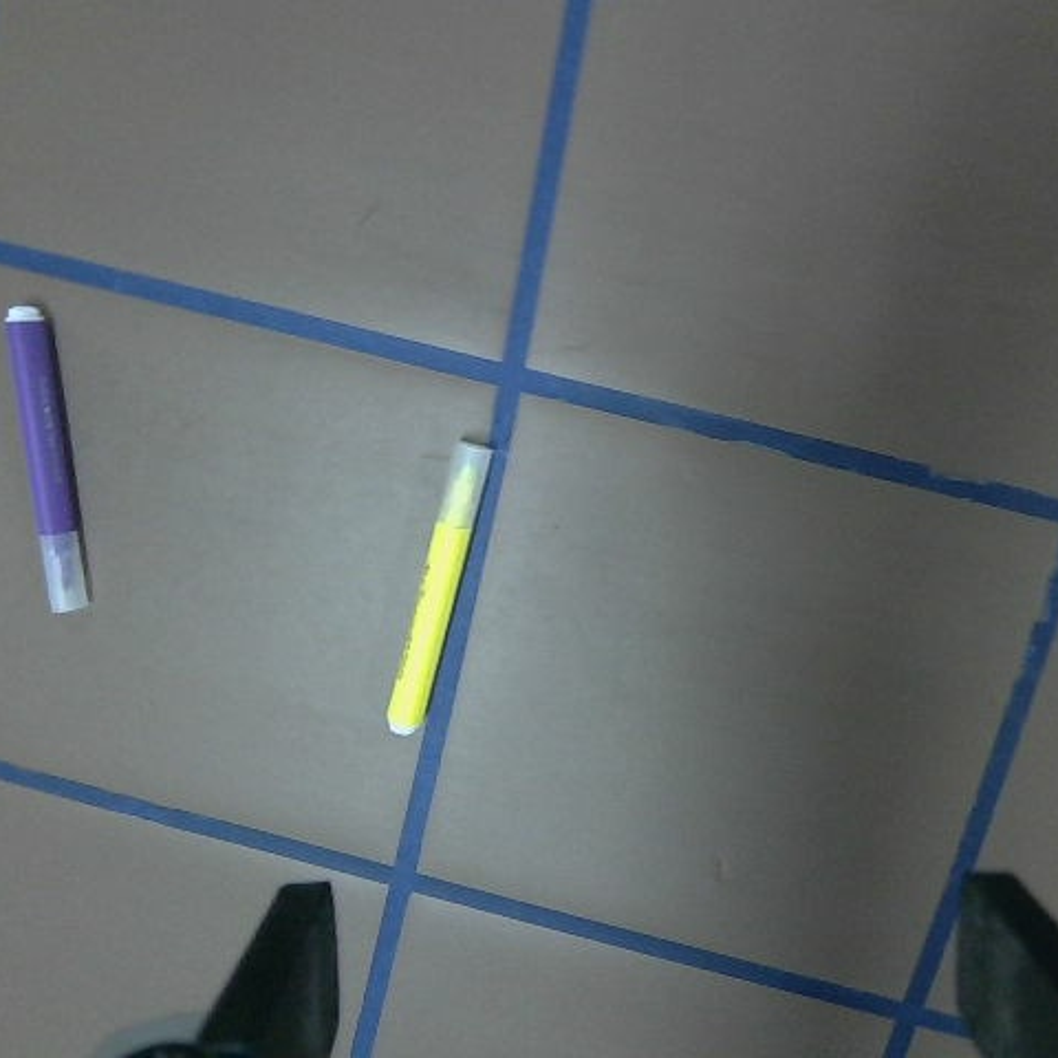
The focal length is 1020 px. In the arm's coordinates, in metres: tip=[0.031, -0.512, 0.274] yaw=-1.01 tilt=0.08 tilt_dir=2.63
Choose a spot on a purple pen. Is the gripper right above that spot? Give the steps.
Purple pen: at (29, 331)
Going straight down, the gripper lands at: (641, 566)
Offset right in the picture ≈ -0.253 m
Offset up in the picture ≈ 0.106 m
Picture right, in the arm's axes = (cos(yaw), sin(yaw)) = (cos(-1.01), sin(-1.01)) = (0.532, -0.847)
Picture up, in the arm's axes = (-sin(yaw), cos(yaw)) = (0.847, 0.532)
Move = offset right × picture right + offset up × picture up = -0.253 × (0.532, -0.847) + 0.106 × (0.847, 0.532) = (-0.045, 0.271) m
New position = tip + move = (0.031, -0.512) + (-0.045, 0.271) = (-0.014, -0.241) m
Length of the move = √((-0.045)² + 0.271²) = 0.275 m
Lined up (within 0.02 m)? 0.275 ≥ 0.02, so no
